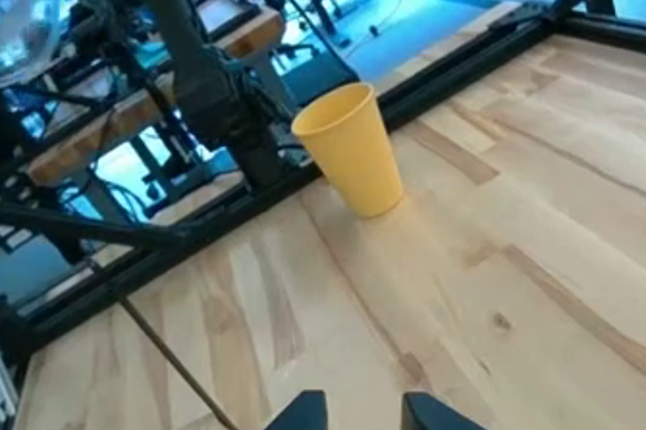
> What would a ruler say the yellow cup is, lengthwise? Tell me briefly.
4.9 inches, roughly.
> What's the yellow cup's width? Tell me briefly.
About 2.6 inches across.
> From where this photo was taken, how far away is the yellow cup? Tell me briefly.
Estimated at 21.5 inches.
